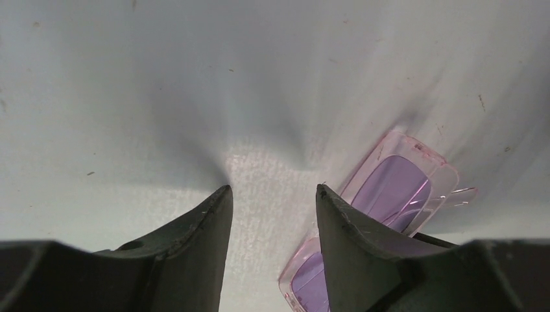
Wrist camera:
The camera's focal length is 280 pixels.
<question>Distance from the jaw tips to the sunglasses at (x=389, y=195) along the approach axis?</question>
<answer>1.7 centimetres</answer>
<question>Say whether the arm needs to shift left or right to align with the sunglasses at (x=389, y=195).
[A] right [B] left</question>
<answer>A</answer>
